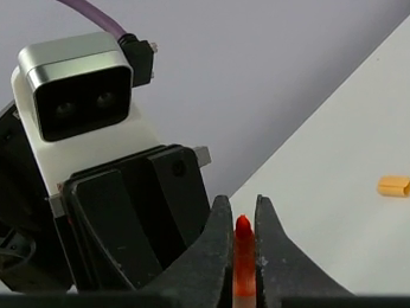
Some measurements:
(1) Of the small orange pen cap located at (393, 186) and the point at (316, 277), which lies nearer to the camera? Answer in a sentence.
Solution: The point at (316, 277) is closer.
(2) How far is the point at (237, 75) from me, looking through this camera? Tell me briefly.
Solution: Looks like 0.799 meters.
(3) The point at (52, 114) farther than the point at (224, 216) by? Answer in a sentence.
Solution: The point at (52, 114) is farther by 0.078 meters.
